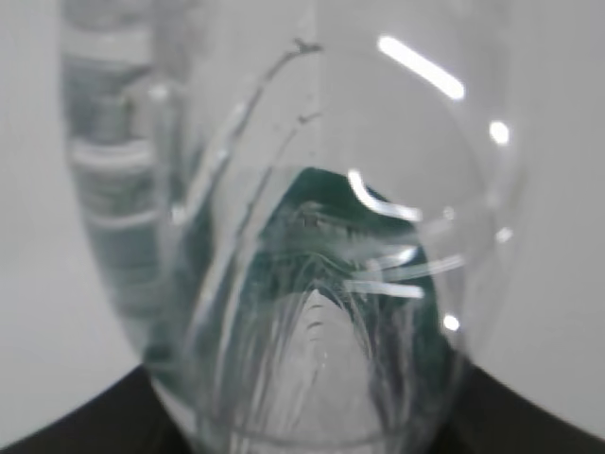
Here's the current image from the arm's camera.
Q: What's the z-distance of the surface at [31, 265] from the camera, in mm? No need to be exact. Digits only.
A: 282
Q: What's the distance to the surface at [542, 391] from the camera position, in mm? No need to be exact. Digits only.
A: 317
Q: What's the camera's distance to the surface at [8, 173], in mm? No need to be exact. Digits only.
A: 257
